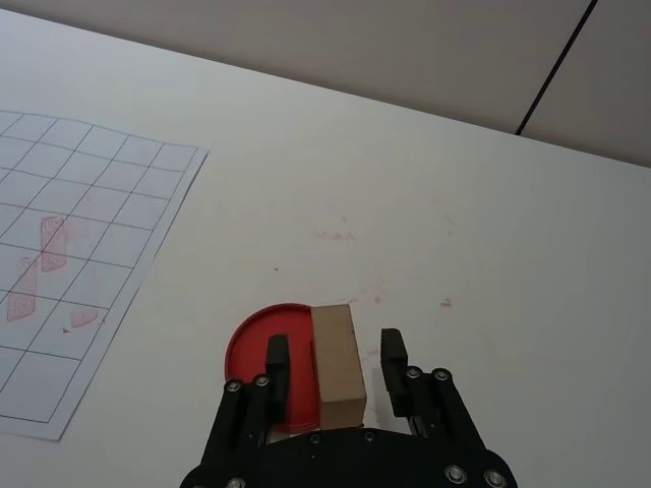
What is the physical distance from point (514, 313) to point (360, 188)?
5.60 inches

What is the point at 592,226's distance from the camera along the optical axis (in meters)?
0.326

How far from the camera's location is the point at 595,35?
0.315 meters

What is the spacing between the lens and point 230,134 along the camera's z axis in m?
0.333

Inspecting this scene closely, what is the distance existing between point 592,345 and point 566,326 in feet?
0.059

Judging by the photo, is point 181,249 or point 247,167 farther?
point 247,167

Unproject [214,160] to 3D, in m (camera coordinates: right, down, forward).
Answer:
(-0.086, -0.066, 0.313)

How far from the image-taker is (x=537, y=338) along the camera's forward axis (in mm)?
252

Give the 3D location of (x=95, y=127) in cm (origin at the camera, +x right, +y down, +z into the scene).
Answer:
(-18.1, -9.2, 31.4)

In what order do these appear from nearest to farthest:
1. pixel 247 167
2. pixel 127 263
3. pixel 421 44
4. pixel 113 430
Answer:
pixel 113 430
pixel 127 263
pixel 247 167
pixel 421 44

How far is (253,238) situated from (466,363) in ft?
0.507

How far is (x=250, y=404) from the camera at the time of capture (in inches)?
5.40

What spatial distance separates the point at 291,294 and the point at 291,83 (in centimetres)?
23.0

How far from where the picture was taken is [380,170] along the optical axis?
0.332m

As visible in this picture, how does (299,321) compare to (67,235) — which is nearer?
(299,321)

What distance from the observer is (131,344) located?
213 millimetres

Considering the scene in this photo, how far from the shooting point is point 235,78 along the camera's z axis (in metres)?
0.377
